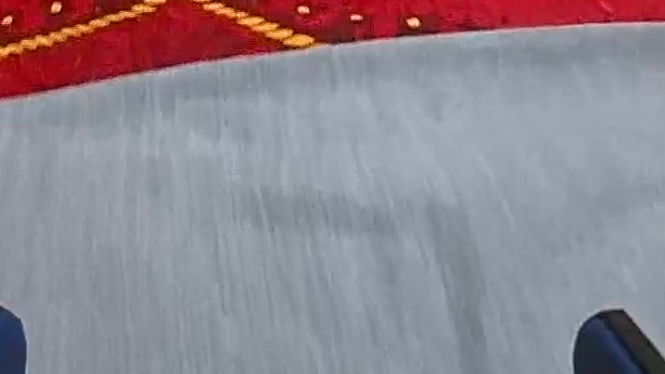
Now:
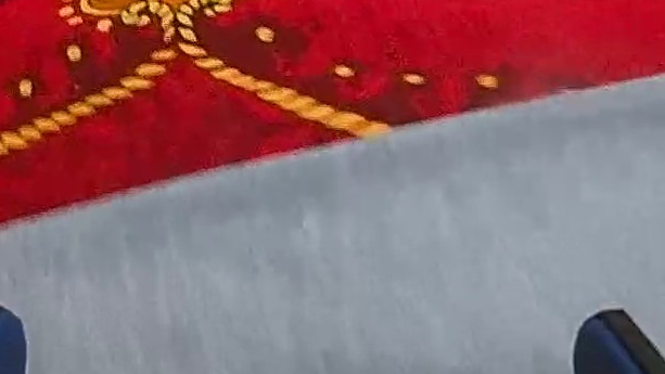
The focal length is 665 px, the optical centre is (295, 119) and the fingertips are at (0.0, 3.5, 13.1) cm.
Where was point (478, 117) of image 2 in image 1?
[403, 42]
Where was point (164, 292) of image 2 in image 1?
[148, 142]
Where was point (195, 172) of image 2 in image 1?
[183, 64]
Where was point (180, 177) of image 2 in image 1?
[171, 67]
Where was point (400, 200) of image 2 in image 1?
[335, 94]
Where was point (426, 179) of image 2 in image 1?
[357, 81]
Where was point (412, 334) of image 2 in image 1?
[335, 180]
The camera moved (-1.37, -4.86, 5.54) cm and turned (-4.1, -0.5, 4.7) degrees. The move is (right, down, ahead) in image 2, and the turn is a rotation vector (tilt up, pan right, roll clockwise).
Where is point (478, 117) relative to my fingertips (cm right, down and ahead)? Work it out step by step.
Same point in image 1: (403, 42)
Lens distortion: small
Corrected for the turn = (403, 42) rotated by (4.1, 0.5, -4.7) degrees = (402, -16)
Shift in y = -16 - 117 = -133 px
Pixels from centre = -16 - 119 = -135 px
Depth = (focal length * move down - pixels from centre * move ahead) / shift = (665 * (-4.86) - (-135) * 5.54) / (-133) = (-3231.9 - (-747.9)) / (-133) = -2484 / (-133) = 18.7 cm
Right of the camera ≈ 5.3 cm
Down from the camera ≈ -0.1 cm
From the fingertips = (right, down, depth) - fingertips = (5.3, -0.1, 18.7) - (0.0, 3.5, 13.1) = (5.3, -3.6, 5.6) cm
Between the fingers? no
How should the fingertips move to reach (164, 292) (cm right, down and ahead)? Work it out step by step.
Same point in image 1: (148, 142)
Lens distortion: small
Corrected for the turn = (148, 142) rotated by (4.1, 0.5, -4.7) degrees = (155, 106)
Shift in y = 106 - 292 = -186 px
Pixels from centre = 106 - 119 = -13 px
Depth = (focal length * move down - pixels from centre * move ahead) / shift = (665 * (-4.86) - (-13) * 5.54) / (-186) = (-3231.9 - (-72.02)) / (-186) = -3159.88 / (-186) = 17.0 cm
Right of the camera ≈ -3.5 cm
Down from the camera ≈ 4.6 cm
From the fingertips = (right, down, depth) - fingertips = (-3.5, 4.6, 17.0) - (0.0, 3.5, 13.1) = (-3.5, 1.1, 3.9) cm
Between the fingers? no
